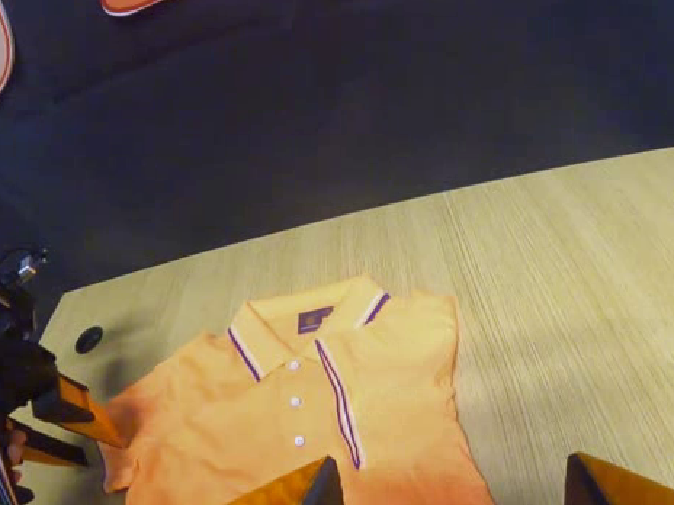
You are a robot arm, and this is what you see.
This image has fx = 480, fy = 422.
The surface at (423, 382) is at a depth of 36 centimetres.
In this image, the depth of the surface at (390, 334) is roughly 41 centimetres.
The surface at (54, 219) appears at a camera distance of 62 centimetres.
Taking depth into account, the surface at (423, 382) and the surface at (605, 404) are 15 centimetres apart.
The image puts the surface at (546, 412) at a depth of 31 centimetres.
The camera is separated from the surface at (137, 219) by 62 centimetres.
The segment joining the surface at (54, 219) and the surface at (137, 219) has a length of 15 centimetres.
